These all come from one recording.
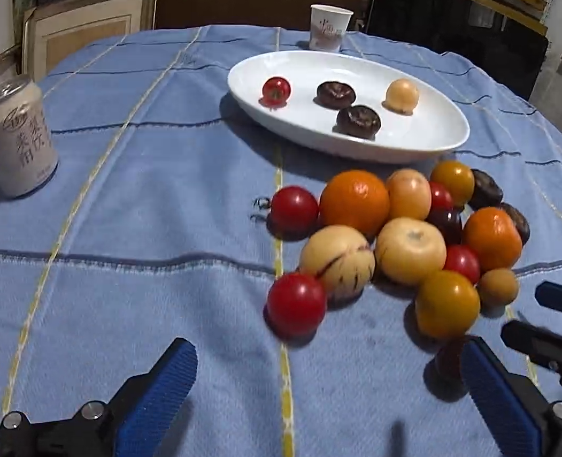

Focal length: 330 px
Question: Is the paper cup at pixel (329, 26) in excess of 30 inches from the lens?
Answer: No

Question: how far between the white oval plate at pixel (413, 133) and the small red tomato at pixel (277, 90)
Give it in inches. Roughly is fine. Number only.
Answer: 6

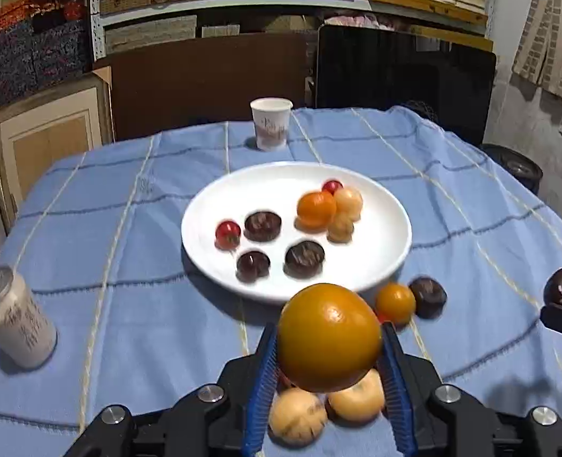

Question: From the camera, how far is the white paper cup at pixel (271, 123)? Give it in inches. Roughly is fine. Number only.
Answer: 22

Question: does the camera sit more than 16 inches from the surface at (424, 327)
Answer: No

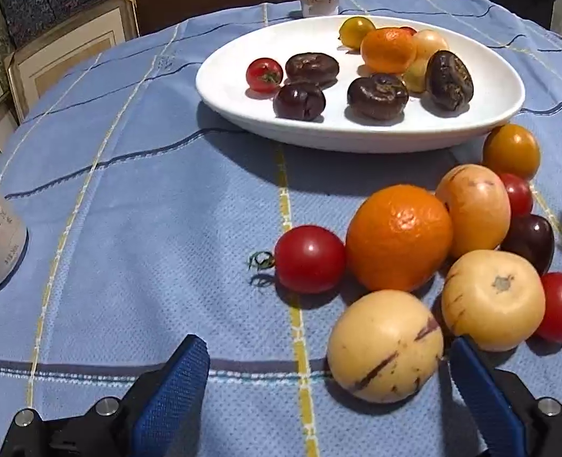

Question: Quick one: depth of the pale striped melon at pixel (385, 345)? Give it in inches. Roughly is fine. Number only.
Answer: 4

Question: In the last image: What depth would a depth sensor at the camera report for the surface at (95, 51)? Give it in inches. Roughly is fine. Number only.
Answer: 39

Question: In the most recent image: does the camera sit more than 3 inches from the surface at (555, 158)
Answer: Yes

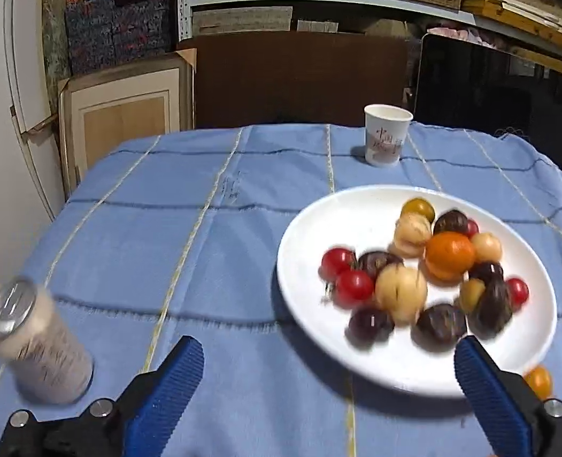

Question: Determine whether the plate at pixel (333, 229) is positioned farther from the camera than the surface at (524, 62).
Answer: No

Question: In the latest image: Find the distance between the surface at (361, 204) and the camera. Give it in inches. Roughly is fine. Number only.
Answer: 14

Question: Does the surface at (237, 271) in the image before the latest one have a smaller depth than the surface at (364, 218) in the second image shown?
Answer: Yes

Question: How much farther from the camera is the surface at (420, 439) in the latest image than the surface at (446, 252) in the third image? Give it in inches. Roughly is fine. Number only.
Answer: 2

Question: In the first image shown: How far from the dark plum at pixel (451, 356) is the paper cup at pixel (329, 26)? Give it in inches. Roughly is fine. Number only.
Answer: 21

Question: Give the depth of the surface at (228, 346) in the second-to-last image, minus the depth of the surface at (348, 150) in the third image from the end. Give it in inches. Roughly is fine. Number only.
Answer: -18

